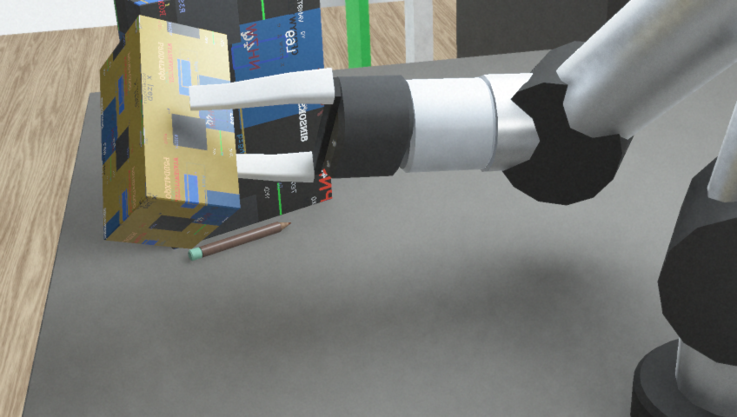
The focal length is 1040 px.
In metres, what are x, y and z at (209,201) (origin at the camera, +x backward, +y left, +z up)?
(-0.691, 0.105, 0.004)

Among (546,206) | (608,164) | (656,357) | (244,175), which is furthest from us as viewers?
(546,206)

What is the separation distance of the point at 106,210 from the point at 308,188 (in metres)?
0.296

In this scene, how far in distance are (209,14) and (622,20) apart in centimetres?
36.2

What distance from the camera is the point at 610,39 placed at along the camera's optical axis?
0.680m

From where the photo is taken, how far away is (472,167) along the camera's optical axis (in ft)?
2.530

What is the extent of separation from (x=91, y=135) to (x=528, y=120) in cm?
62.3

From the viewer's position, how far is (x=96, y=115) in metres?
1.255

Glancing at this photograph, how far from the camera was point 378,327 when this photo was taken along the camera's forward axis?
2.634ft

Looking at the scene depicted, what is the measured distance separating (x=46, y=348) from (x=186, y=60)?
0.252 meters

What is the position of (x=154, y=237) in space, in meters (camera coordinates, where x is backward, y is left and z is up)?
(-0.731, 0.150, -0.020)

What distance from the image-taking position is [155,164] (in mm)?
679

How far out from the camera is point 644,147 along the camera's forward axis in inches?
43.30

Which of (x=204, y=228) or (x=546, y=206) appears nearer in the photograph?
(x=204, y=228)

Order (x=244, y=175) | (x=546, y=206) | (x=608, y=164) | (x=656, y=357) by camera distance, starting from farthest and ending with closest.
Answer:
(x=546, y=206), (x=244, y=175), (x=608, y=164), (x=656, y=357)

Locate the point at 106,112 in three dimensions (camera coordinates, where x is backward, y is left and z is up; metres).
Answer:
(-0.752, 0.189, 0.069)

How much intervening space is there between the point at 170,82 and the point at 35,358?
0.793ft

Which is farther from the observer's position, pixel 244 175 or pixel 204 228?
pixel 244 175

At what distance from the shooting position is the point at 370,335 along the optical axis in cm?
79.3

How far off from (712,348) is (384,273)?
337mm

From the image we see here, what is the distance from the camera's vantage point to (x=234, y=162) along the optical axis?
0.714 m

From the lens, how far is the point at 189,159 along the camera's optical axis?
695mm
